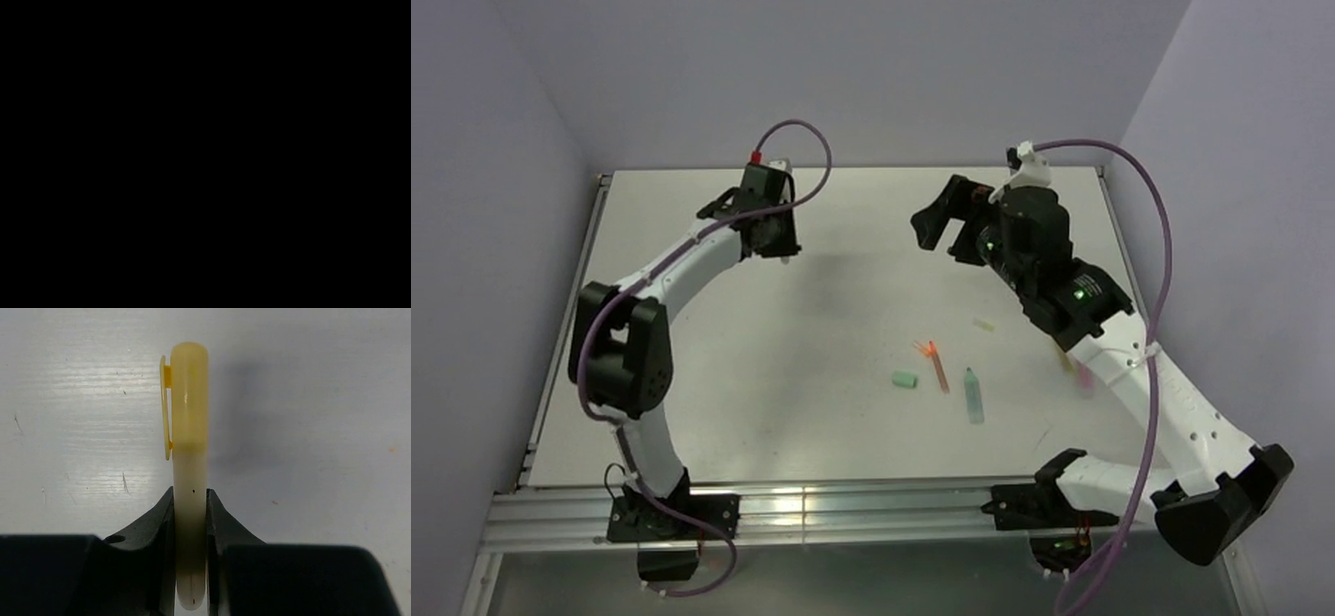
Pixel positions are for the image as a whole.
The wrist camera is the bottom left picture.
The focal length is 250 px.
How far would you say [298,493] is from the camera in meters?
0.217

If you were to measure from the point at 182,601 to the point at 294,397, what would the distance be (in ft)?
0.520

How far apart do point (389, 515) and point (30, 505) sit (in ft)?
1.032

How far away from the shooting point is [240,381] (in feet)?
0.607

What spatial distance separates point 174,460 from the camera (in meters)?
0.103

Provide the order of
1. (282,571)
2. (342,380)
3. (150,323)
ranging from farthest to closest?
1. (342,380)
2. (150,323)
3. (282,571)

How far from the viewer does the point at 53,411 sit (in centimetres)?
18.0

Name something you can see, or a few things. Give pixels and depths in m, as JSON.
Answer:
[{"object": "yellow cap", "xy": [190, 392], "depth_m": 0.092}, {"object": "yellow pen", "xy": [190, 533], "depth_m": 0.109}]

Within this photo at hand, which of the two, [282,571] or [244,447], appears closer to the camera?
[282,571]

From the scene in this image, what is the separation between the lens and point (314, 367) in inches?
7.34

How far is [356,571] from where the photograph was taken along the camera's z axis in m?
0.033

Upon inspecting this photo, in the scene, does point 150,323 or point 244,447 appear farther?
point 244,447

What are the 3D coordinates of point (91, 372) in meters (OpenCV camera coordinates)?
(-0.079, -0.064, 0.175)

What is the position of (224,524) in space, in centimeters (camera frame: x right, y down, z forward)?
(0.7, 2.2, 9.2)

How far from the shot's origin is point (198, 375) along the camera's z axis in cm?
9.1

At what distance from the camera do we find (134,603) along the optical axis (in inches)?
2.39

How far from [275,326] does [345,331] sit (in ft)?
0.173

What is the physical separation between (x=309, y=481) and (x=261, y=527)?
0.058 m
